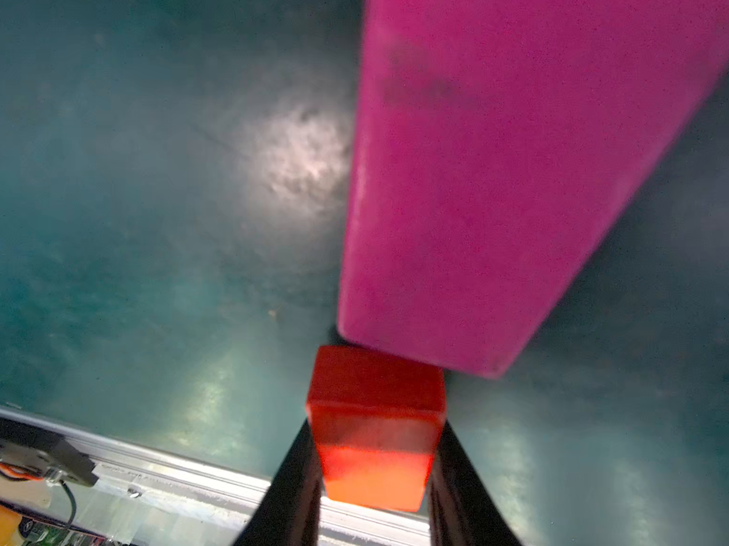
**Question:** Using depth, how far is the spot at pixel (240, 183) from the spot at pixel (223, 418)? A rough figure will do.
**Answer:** about 11 centimeters

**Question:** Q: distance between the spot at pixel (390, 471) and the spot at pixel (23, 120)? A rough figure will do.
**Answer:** about 11 centimeters

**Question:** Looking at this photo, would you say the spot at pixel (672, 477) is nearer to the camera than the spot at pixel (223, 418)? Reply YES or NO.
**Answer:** YES

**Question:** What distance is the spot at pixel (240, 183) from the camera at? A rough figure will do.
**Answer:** about 6 centimeters

